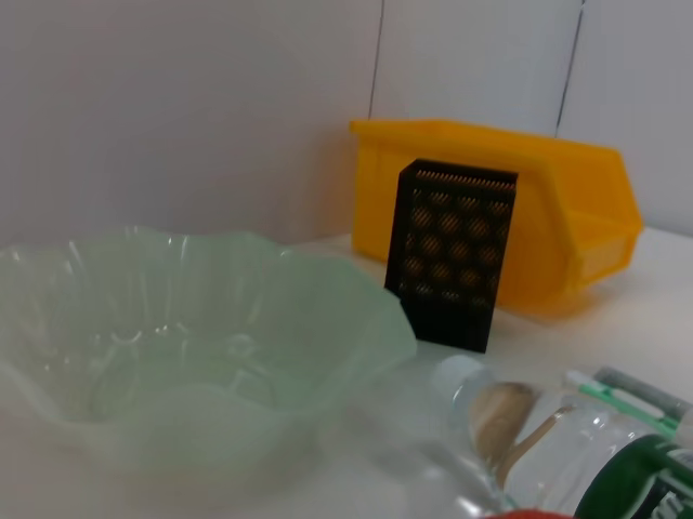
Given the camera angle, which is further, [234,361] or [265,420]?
[234,361]

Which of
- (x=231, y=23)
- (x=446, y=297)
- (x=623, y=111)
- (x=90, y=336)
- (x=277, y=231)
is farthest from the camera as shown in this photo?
(x=623, y=111)

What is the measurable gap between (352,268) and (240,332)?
0.260ft

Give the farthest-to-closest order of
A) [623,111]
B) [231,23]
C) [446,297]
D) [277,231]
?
1. [623,111]
2. [277,231]
3. [231,23]
4. [446,297]

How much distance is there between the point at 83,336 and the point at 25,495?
11.8 cm

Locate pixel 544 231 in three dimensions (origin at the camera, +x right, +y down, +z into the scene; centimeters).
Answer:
(14.5, -2.2, 46.9)

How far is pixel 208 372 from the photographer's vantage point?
35.6cm

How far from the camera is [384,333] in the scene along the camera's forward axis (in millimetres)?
338

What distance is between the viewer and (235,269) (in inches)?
15.92

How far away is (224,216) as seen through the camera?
0.534 meters

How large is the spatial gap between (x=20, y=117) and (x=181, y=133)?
0.374 feet

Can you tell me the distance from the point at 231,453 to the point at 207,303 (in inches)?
5.22

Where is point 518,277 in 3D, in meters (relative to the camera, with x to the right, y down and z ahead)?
(0.133, 0.011, 0.492)

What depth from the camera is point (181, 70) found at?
1.533 ft

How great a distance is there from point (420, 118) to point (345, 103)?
12.0 centimetres

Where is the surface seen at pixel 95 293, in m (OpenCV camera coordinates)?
(-0.138, 0.017, 0.376)

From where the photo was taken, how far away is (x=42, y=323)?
0.351m

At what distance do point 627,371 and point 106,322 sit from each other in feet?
1.044

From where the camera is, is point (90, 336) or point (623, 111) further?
point (623, 111)

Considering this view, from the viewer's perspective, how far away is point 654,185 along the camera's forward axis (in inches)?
33.53

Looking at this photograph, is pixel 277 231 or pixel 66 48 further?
pixel 277 231

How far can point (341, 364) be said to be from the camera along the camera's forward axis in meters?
0.360

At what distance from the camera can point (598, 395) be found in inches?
14.25
